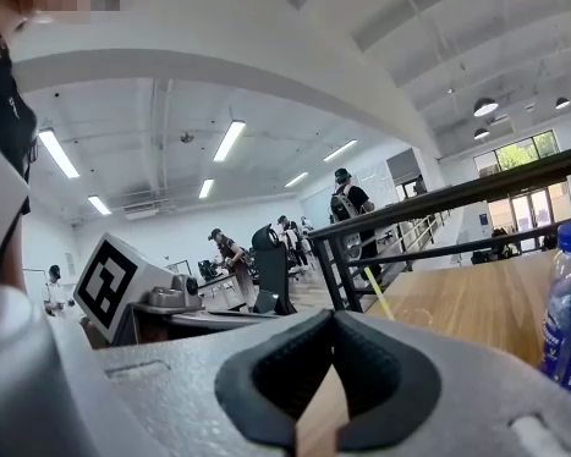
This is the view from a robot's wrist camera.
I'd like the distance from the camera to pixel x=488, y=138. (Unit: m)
3.49
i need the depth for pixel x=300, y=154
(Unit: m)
6.34
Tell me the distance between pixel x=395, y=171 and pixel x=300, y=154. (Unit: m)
3.41
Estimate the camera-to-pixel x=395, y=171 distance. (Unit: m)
5.26
